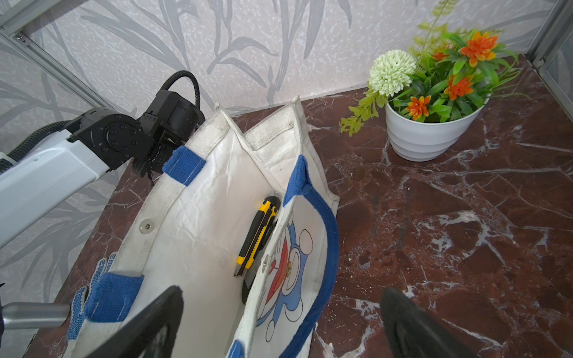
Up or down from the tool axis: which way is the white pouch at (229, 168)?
down
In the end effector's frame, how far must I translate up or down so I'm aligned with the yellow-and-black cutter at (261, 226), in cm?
16.2 cm down
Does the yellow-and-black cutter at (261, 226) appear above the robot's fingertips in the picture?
yes
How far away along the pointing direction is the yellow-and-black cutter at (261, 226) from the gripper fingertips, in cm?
25.0 cm
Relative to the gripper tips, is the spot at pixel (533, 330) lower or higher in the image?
lower
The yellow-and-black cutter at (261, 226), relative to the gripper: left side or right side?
left
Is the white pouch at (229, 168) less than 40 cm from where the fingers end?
yes
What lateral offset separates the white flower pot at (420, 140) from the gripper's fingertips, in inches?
8.7 in right
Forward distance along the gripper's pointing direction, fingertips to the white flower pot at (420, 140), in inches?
9.8 in
